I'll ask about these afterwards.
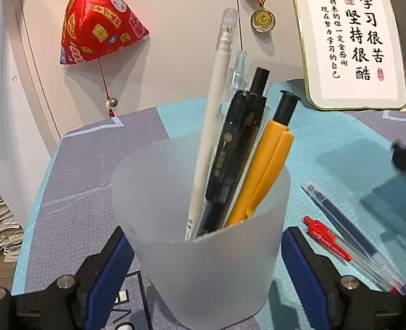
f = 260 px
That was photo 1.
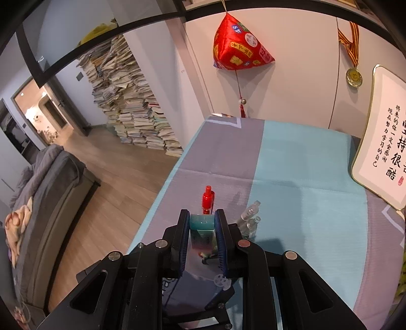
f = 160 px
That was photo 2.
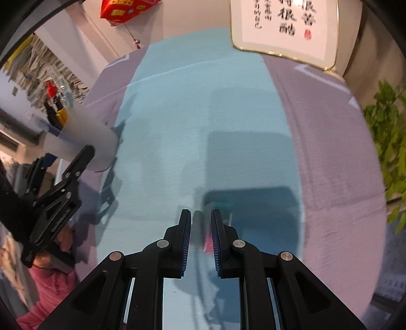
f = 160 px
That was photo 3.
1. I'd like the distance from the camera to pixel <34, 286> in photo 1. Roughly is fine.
roughly 158 mm
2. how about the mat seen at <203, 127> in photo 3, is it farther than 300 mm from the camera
no
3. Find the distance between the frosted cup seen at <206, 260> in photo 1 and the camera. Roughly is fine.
roughly 80 mm
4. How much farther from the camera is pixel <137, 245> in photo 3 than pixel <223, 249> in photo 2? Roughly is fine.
76 mm
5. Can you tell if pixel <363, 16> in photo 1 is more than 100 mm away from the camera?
yes
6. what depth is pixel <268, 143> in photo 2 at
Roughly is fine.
roughly 322 mm
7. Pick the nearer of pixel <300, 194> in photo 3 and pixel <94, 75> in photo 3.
pixel <300, 194> in photo 3
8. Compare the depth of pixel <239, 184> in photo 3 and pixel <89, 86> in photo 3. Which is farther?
pixel <89, 86> in photo 3
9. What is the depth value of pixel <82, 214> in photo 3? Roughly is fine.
roughly 186 mm
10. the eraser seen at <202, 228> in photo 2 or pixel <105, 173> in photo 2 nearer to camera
the eraser seen at <202, 228> in photo 2
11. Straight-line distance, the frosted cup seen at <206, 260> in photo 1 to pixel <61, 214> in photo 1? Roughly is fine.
roughly 207 mm
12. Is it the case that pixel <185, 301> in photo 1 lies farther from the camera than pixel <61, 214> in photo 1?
no
